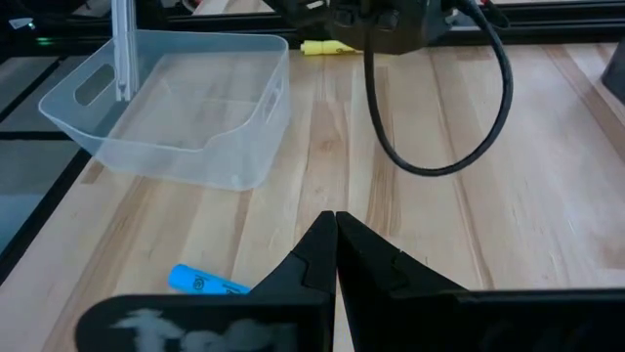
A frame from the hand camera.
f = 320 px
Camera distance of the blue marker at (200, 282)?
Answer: 222 mm
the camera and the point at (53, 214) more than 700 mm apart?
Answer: no
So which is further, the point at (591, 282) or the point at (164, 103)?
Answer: the point at (164, 103)
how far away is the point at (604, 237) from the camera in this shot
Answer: 237 mm
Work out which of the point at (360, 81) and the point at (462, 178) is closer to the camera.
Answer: the point at (462, 178)
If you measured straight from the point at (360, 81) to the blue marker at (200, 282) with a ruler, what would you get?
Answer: 282 mm
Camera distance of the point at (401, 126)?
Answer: 328 mm
